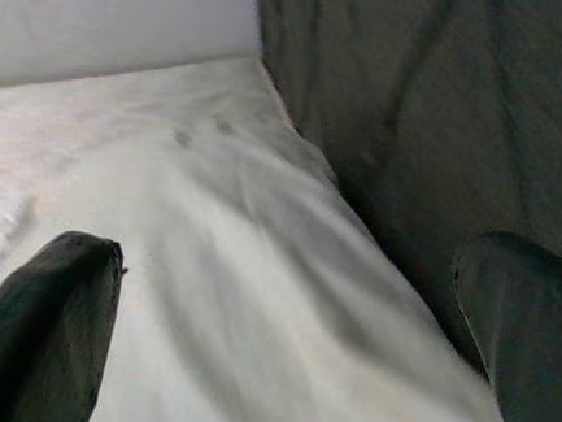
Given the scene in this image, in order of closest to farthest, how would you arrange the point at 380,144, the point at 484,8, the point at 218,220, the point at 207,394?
the point at 207,394 → the point at 484,8 → the point at 218,220 → the point at 380,144

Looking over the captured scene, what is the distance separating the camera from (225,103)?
41.71 inches

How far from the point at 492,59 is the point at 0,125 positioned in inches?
42.10

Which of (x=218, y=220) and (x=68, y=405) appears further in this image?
(x=218, y=220)

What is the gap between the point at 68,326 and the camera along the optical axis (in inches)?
2.83

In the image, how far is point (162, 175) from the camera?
40.1 centimetres

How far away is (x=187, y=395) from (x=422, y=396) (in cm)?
10.1

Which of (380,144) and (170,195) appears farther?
(380,144)

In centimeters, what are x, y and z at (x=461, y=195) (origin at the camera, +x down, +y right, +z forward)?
(-0.9, 10.5, 31.4)

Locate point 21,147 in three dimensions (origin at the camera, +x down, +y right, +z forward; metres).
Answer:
(-0.117, -0.478, 0.948)

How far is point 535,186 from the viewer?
24.0 cm

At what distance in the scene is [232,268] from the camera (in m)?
0.294

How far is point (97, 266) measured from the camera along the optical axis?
0.085m

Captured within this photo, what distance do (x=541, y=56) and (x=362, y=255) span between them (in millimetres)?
145

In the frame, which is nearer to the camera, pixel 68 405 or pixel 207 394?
pixel 68 405

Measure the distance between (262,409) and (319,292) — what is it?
0.222ft

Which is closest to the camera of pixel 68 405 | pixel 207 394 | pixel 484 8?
pixel 68 405

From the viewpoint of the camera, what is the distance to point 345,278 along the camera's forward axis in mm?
282

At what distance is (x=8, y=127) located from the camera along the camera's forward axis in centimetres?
105.2

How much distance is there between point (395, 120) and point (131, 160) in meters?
0.218

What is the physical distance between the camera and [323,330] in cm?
25.0

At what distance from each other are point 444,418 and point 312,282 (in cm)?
9.5

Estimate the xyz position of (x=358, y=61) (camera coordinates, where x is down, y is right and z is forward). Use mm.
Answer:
(-134, 70, 482)
